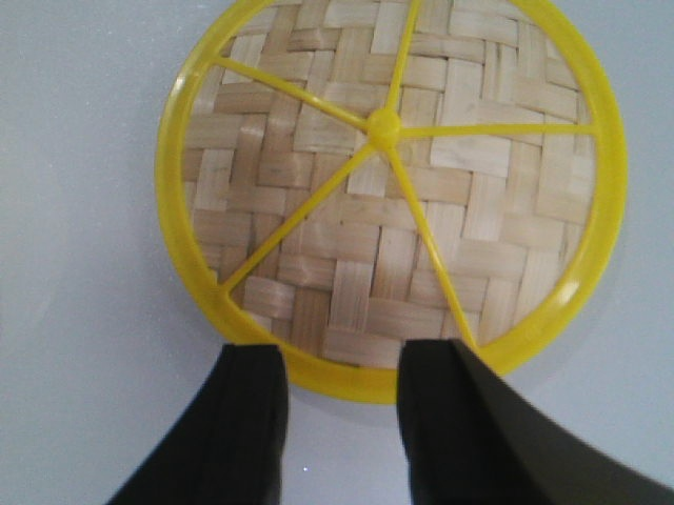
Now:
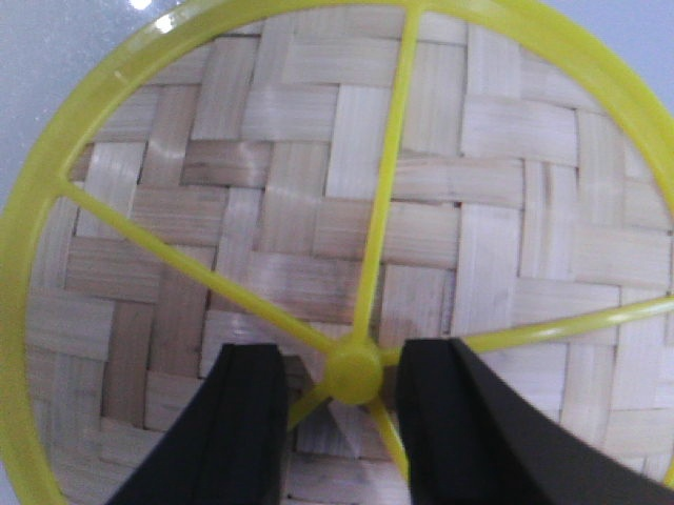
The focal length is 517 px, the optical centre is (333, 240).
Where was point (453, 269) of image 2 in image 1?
[442, 92]
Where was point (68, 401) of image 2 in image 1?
[210, 175]
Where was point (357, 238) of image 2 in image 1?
[387, 73]
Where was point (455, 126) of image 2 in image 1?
[445, 22]
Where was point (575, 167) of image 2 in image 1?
[516, 48]
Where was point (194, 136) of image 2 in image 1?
[296, 27]
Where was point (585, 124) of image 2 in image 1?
[522, 27]
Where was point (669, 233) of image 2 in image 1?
[576, 91]
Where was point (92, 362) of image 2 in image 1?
[226, 151]
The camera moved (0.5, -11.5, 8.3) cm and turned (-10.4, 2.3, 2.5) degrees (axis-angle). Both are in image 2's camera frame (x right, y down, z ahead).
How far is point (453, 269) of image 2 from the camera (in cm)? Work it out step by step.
Same point in image 1: (442, 92)
Lens distortion: small
Corrected for the turn = (442, 92) rotated by (10.4, -2.3, -2.5) degrees = (419, -19)
Parallax in y = -19 − 269 = -288 px
Pixels from centre = -19 − 240 = -259 px
Depth = (focal length × move down − pixels from centre × move ahead) / parallax = (517 × (-11.5) − (-259) × 8.3) / (-288) = (-5945.5 − (-2149.7)) / (-288) = -3795.8 / (-288) = 13.2 cm
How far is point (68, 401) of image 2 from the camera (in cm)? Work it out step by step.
Same point in image 1: (210, 175)
Lens distortion: small
Corrected for the turn = (210, 175) rotated by (10.4, -2.3, -2.5) degrees = (177, 81)
Parallax in y = 81 − 401 = -320 px
Pixels from centre = 81 − 240 = -159 px
Depth = (focal length × move down − pixels from centre × move ahead) / parallax = (517 × (-11.5) − (-159) × 8.3) / (-320) = (-5945.5 − (-1319.7)) / (-320) = -4625.8 / (-320) = 14.5 cm
